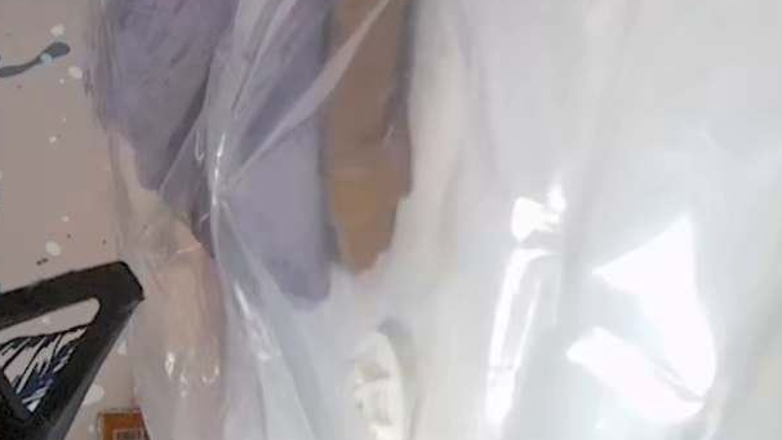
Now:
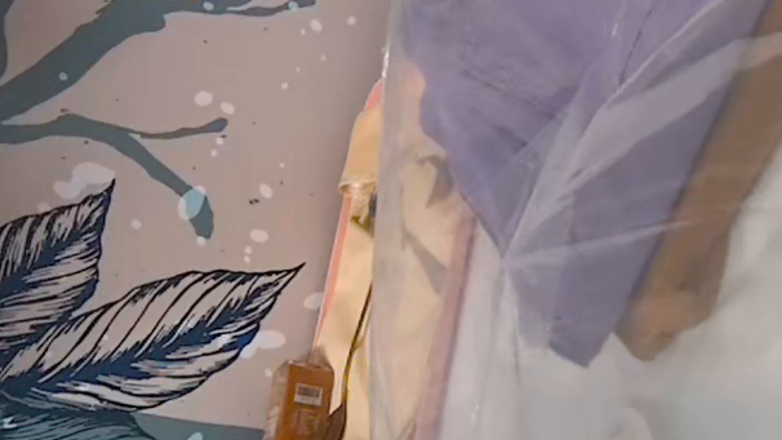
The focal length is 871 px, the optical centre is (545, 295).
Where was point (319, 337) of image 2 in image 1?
[137, 383]
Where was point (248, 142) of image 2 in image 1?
[23, 204]
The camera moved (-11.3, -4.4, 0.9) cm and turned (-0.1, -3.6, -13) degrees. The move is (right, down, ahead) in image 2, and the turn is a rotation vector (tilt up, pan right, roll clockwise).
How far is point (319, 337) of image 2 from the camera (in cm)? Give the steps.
Match in image 1: (137, 383)
Lens distortion: small
With the camera's turn undone = (137, 383) rotated by (0.1, 3.6, 13) degrees = (193, 294)
Parallax in x = 193 − 319 = -126 px
Pixels from centre = 193 − 545 = -352 px
Depth = (focal length × move right − pixels from centre × move ahead) / parallax = (871 × (-11.3) − (-352) × 0.9) / (-126) = (-9842.3 − (-316.8)) / (-126) = -9525.5 / (-126) = 75.6 cm
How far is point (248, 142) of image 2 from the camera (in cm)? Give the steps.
Match in image 1: (23, 204)
Lens distortion: small, but non-square pixels can throw off triangulation
Estimated depth ≈ 77.3 cm
